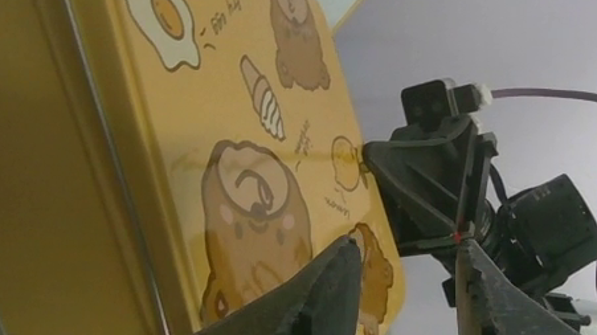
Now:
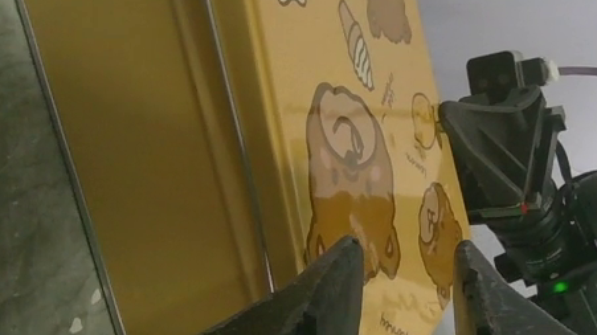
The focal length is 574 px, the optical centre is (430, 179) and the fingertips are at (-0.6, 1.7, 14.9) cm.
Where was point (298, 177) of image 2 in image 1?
[192, 237]
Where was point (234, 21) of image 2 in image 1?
[116, 98]
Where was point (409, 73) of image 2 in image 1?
[328, 118]
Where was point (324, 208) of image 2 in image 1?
[225, 264]
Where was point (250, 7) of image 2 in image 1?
[132, 82]
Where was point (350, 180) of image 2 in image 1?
[257, 232]
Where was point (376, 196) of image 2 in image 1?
[289, 245]
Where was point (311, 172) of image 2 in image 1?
[209, 230]
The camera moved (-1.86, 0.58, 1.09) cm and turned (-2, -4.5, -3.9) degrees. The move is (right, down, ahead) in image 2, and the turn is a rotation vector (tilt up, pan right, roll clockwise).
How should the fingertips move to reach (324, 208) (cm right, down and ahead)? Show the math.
In image 1: (225, 264)
Lens distortion: small
Without the rotation = (225, 264) rotated by (2, 4.5, 3.9) degrees = (271, 230)
Shift in x = 271 - 324 = -53 px
Pixels from centre = 271 - 430 = -159 px
Depth = (focal length · move right - pixels from centre · move ahead) / shift = (574 · (-1.86) - (-159) · 1.09) / (-53) = (-1067.64 - (-173.31)) / (-53) = -894.33 / (-53) = 16.9 cm
Right of the camera = (x - centre x) · depth / focal length = (324 - 430) · 16.9 / 574 = -3.1 cm
Down from the camera = (y - centre y) · depth / focal length = (208 - 179) · 16.9 / 574 = 0.9 cm
From the fingertips = (right, down, depth) - fingertips = (-3.1, 0.9, 16.9) - (-0.6, 1.7, 14.9) = (-2.5, -0.8, 2.0) cm
Would the fingertips close on that exact spot? no
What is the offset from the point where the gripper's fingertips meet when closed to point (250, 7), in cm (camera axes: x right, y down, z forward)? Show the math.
In image 1: (132, 82)
Lens distortion: small
Without the rotation = (132, 82) rotated by (2, 4.5, 3.9) degrees = (193, 47)
Shift in x = 193 - 250 = -57 px
Pixels from centre = 193 - 430 = -237 px
Depth = (focal length · move right - pixels from centre · move ahead) / shift = (574 · (-1.86) - (-237) · 1.09) / (-57) = (-1067.64 - (-258.33)) / (-57) = -809.31 / (-57) = 14.2 cm
Right of the camera = (x - centre x) · depth / focal length = (250 - 430) · 14.2 / 574 = -4.5 cm
Down from the camera = (y - centre y) · depth / focal length = (7 - 179) · 14.2 / 574 = -4.3 cm
From the fingertips = (right, down, depth) - fingertips = (-4.5, -4.3, 14.2) - (-0.6, 1.7, 14.9) = (-3.9, -6.0, -0.7) cm
Would the fingertips close on that exact spot? no
